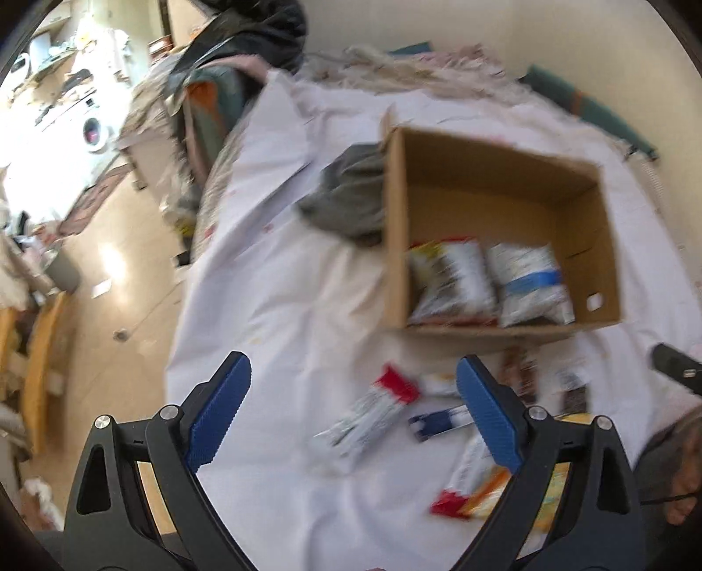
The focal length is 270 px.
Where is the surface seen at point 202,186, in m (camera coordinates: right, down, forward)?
(-0.327, -0.206, 0.499)

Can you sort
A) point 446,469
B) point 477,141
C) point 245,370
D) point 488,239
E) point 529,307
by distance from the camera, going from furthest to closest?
point 488,239 > point 529,307 > point 477,141 > point 446,469 > point 245,370

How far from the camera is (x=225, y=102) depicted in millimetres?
362

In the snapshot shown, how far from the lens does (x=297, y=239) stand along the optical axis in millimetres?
338

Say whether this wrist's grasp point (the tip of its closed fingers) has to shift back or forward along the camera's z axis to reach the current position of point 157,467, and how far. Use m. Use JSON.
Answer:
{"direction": "back", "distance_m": 0.089}

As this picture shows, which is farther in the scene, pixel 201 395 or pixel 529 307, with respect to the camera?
pixel 529 307

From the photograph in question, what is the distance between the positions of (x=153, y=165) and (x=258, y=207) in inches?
22.83

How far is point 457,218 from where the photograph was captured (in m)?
0.304

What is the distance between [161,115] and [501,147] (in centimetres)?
75.4

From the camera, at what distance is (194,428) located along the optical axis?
6.0 centimetres

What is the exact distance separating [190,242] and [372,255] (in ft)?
1.951

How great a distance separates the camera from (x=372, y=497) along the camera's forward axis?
180 millimetres

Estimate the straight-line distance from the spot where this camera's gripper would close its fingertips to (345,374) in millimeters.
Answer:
126

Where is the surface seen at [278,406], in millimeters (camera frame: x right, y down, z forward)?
(-68, 114, 223)

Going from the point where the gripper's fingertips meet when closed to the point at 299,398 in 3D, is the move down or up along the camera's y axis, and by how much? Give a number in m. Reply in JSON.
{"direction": "down", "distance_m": 0.072}

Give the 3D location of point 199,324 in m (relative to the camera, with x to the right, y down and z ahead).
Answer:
(-0.171, 0.048, 0.266)

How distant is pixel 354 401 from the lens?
231mm

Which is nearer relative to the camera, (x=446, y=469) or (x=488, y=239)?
(x=446, y=469)

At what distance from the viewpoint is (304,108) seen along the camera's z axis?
1.554ft

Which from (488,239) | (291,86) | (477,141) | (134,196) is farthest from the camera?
(134,196)

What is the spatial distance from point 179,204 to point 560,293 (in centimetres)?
75.6

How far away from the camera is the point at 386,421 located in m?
0.215

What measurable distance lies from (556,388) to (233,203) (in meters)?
0.498

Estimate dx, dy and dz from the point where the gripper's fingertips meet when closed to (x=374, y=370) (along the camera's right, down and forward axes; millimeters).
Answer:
(21, 50, 119)

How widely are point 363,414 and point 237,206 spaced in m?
0.317

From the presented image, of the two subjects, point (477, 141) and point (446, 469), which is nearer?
point (446, 469)

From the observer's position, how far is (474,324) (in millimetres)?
234
